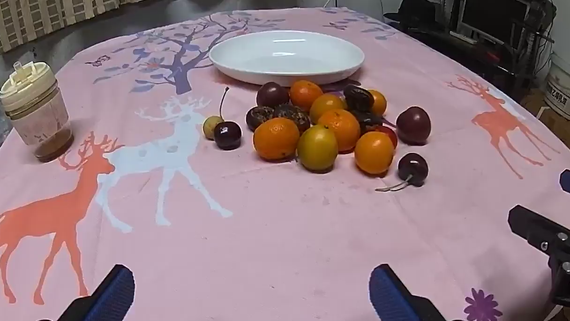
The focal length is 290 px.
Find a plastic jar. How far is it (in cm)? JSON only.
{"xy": [32, 100], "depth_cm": 25.9}
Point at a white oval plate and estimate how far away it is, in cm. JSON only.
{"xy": [261, 57], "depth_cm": 48.6}
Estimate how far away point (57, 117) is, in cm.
30.1
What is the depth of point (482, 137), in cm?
28.4
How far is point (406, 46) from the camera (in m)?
0.517
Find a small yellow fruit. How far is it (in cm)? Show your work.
Position in the image: (318, 144)
Edge pixels: (317, 125), (317, 171)
Span in pixels = 171 - 125 = 46 px
Real span ≈ 4.1 cm
Distance = focal length * real span / span in pixels = 290 * 4.1 / 46 = 25.8 cm
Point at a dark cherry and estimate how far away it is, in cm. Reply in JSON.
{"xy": [412, 168], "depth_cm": 23.1}
